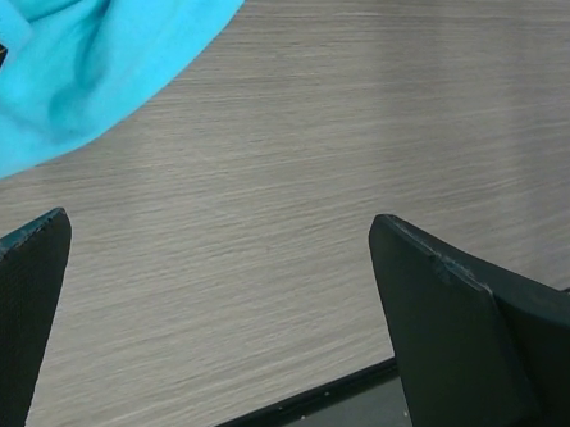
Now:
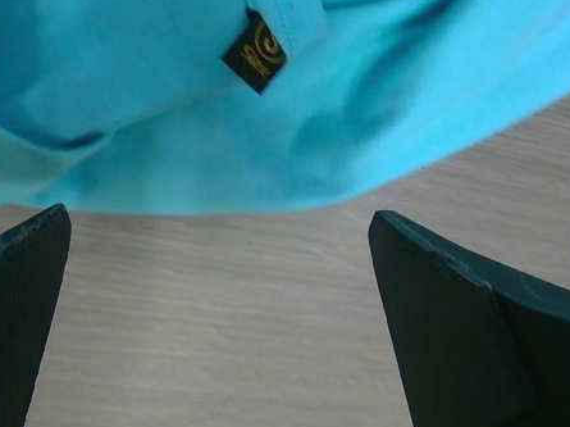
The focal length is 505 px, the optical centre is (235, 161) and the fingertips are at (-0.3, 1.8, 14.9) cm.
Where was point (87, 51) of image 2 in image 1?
out of view
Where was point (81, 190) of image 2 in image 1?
out of view
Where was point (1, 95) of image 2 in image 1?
out of view
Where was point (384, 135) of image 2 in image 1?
[103, 87]
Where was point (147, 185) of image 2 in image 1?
out of view
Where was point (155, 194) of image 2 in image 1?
out of view
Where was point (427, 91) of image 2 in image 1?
[117, 51]
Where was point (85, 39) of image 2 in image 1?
out of view
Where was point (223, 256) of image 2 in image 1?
[31, 206]
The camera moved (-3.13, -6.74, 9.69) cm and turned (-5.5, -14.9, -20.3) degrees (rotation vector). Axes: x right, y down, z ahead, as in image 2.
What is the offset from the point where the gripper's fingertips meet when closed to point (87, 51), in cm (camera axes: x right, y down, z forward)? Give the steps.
Same point in image 1: out of view, so can't triangulate
Depth by eye ~ 14.7 cm
Right of the camera = (x - centre x) * depth / focal length = (87 - 235) * 14.7 / 505 = -4.3 cm
Down from the camera = (y - centre y) * depth / focal length = (51 - 161) * 14.7 / 505 = -3.2 cm
Offset = (right, down, depth) - fingertips = (-4.3, -3.2, 14.7) - (-0.3, 1.8, 14.9) = (-4.0, -5.0, -0.2) cm
Between the fingers? no
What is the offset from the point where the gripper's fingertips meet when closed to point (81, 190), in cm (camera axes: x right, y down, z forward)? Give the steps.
Same point in image 1: out of view, so can't triangulate
Depth by eye ~ 17.5 cm
Right of the camera = (x - centre x) * depth / focal length = (81 - 235) * 17.5 / 505 = -5.3 cm
Down from the camera = (y - centre y) * depth / focal length = (190 - 161) * 17.5 / 505 = 1.0 cm
Offset = (right, down, depth) - fingertips = (-5.3, 1.0, 17.5) - (-0.3, 1.8, 14.9) = (-5.0, -0.8, 2.6) cm
Between the fingers? no
